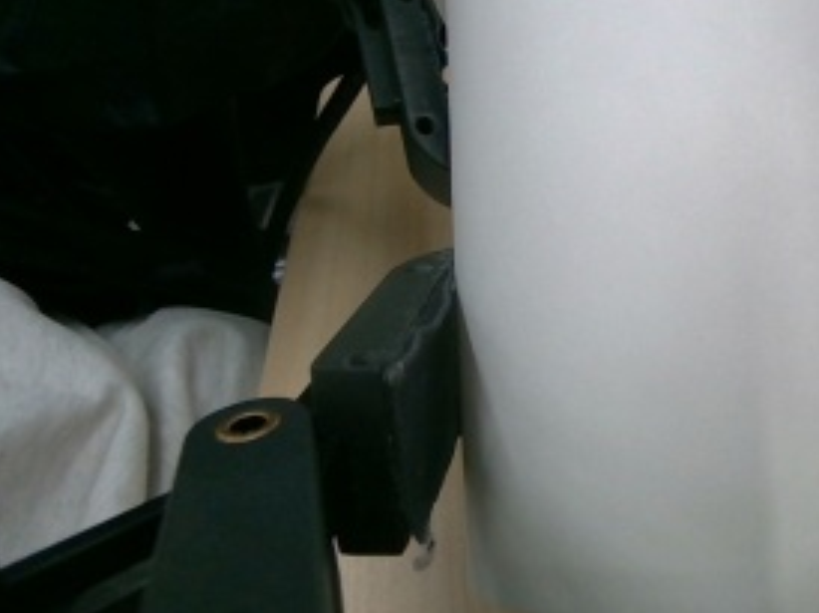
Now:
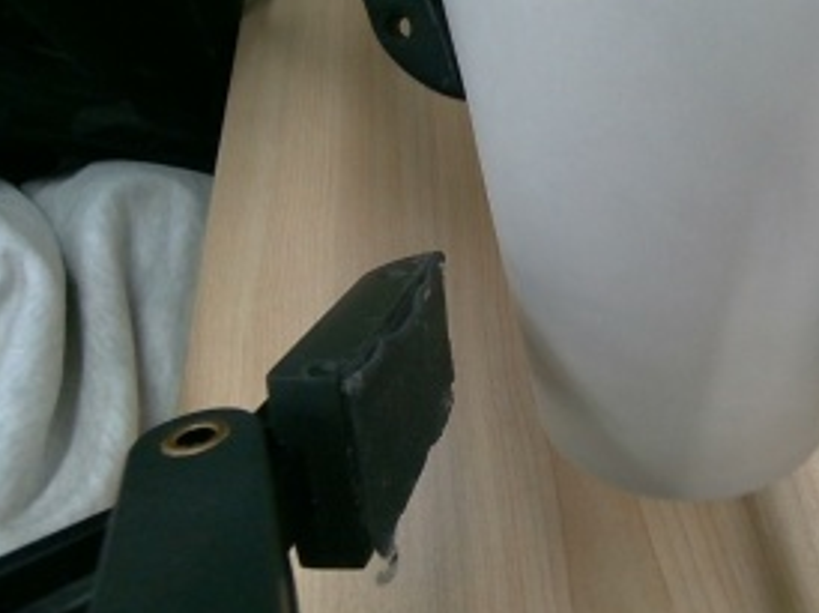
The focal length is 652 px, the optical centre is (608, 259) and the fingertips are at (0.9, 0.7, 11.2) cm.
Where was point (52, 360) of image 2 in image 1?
[141, 472]
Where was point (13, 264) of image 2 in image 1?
[113, 391]
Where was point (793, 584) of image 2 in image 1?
out of view
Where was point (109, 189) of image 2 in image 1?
[179, 331]
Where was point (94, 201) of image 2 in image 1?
[169, 341]
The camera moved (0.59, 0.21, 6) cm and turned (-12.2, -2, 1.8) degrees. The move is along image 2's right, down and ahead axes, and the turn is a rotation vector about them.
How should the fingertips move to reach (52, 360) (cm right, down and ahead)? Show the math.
In image 1: (141, 472)
Lens distortion: small
With the camera's turn undone = (141, 472) rotated by (12.2, 2, -1.8) degrees = (199, 336)
Disparity in x = 199 - 52 = 147 px
Pixels from centre = 199 - 608 = -409 px
Depth = (focal length * move right - pixels from centre * move ahead) / disparity = (652 * 0.59 - (-409) * 6) / 147 = (384.68 - (-2454)) / 147 = 2838.68 / 147 = 19.3 cm
Right of the camera ≈ -16.7 cm
Down from the camera ≈ 3.0 cm
From the fingertips = (right, down, depth) - fingertips = (-16.7, 3.0, 19.3) - (0.9, 0.7, 11.2) = (-17.6, 2.3, 8.1) cm
If I closed now, would that point be between the fingertips? no
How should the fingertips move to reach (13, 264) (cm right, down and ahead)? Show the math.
In image 1: (113, 391)
Lens distortion: small
With the camera's turn undone = (113, 391) rotated by (12.2, 2, -1.8) degrees = (160, 263)
Disparity in x = 160 - 13 = 147 px
Pixels from centre = 160 - 608 = -448 px
Depth = (focal length * move right - pixels from centre * move ahead) / disparity = (652 * 0.59 - (-448) * 6) / 147 = (384.68 - (-2688)) / 147 = 3072.68 / 147 = 20.9 cm
Right of the camera ≈ -19.3 cm
Down from the camera ≈ 0.2 cm
From the fingertips = (right, down, depth) - fingertips = (-19.3, 0.2, 20.9) - (0.9, 0.7, 11.2) = (-20.2, -0.5, 9.7) cm
If I closed now, would that point be between the fingertips? no
